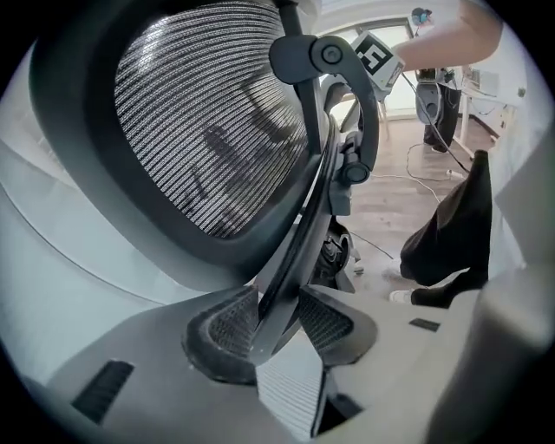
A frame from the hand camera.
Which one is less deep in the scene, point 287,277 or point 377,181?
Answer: The closer one is point 287,277.
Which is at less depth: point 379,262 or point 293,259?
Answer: Looks like point 293,259.
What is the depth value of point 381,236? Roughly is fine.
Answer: It's about 36 inches away.
